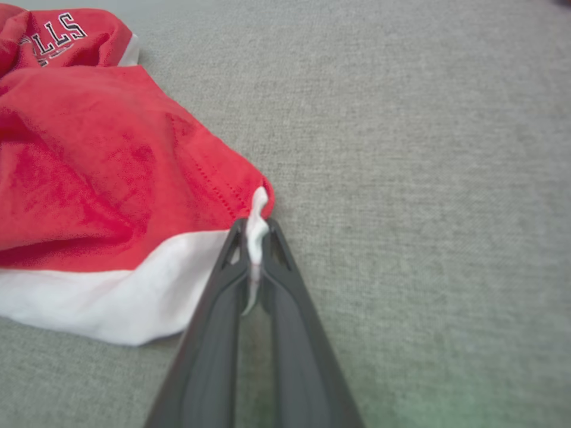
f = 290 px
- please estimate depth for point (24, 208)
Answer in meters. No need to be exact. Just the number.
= 0.09
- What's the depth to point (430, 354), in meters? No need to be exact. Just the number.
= 0.07
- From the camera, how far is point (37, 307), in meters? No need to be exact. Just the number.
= 0.09
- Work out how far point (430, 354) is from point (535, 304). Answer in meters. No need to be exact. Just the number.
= 0.03
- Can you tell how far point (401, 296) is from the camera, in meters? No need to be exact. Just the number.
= 0.08
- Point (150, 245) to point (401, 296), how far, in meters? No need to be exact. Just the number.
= 0.07
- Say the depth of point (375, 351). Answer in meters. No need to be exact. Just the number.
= 0.08
